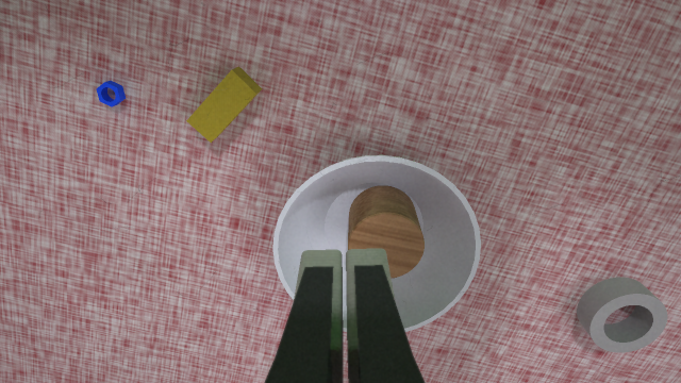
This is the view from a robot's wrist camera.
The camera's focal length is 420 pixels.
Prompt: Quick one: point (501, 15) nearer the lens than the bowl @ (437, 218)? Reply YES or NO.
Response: YES.

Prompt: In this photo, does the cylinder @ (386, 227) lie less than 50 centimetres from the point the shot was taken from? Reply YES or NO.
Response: YES.

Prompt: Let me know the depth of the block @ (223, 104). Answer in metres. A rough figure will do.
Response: Close to 0.24 metres.

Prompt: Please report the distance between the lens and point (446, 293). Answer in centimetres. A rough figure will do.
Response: It's about 27 centimetres away.

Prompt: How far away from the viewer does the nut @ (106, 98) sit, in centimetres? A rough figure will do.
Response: That's 26 centimetres.

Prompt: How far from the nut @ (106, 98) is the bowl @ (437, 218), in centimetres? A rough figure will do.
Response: Roughly 22 centimetres in a straight line.

